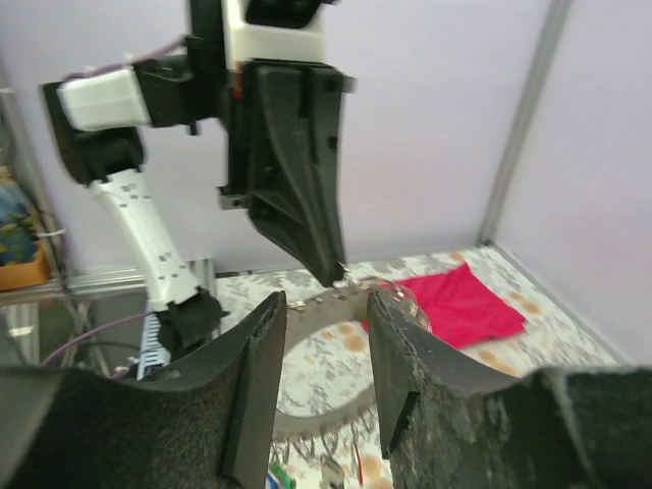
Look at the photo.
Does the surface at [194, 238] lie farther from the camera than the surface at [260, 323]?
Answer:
Yes.
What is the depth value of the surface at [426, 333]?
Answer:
I'd say 10.1cm.
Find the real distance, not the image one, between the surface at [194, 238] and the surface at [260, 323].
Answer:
It's about 81.8cm.
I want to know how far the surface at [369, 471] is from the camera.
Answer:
Maybe 53.1cm.
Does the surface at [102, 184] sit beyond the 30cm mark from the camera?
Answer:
Yes.
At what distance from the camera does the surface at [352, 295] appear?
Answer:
It's 22.4cm away.
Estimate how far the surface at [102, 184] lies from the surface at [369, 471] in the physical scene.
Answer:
The distance is about 51.2cm.
